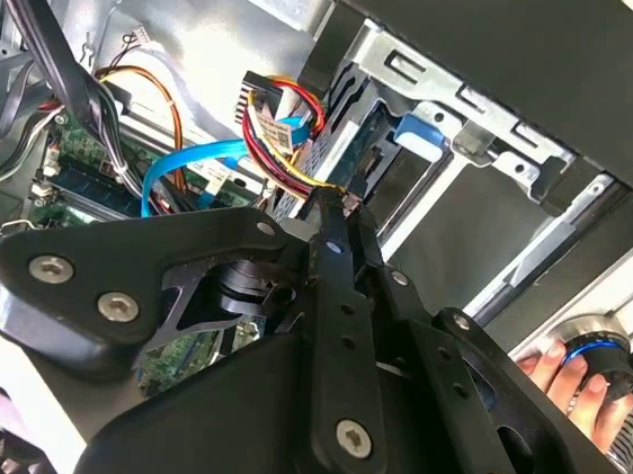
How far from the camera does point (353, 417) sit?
0.066m

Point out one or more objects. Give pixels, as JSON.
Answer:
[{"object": "blue ring", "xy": [597, 355]}]

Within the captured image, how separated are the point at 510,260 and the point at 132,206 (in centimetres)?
24.4

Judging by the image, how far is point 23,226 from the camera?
31.8cm

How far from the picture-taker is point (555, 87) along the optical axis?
0.129m

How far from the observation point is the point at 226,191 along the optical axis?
12.82 inches

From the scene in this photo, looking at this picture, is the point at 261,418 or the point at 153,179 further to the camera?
the point at 153,179

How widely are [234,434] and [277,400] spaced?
0.010 meters

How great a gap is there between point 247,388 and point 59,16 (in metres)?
0.234

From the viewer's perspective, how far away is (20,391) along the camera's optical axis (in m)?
0.066

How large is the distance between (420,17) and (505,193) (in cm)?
12.5

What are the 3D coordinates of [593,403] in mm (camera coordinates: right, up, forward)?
(228, -138, 367)

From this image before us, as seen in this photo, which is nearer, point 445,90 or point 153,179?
point 445,90

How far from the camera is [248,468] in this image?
59mm

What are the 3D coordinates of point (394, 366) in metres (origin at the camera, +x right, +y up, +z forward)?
(0.017, -0.029, 0.099)

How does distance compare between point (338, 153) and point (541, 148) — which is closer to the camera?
point (541, 148)

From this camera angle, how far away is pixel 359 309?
94 millimetres

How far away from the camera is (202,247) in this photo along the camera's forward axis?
0.093 m
